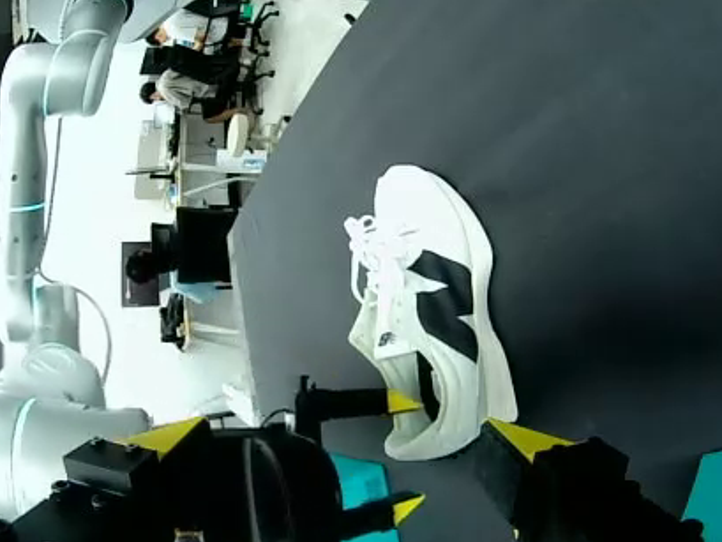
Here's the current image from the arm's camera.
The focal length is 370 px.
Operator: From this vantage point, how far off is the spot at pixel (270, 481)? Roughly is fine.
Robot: around 6 inches
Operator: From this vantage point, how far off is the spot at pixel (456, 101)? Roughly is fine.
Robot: around 14 inches
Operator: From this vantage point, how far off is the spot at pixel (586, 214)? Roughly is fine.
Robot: around 10 inches
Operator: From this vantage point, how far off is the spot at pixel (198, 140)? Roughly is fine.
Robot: around 125 inches
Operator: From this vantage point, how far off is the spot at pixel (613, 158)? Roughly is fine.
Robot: around 9 inches
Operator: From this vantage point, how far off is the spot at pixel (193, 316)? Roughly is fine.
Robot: around 116 inches
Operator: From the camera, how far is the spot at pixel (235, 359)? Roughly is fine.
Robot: around 123 inches
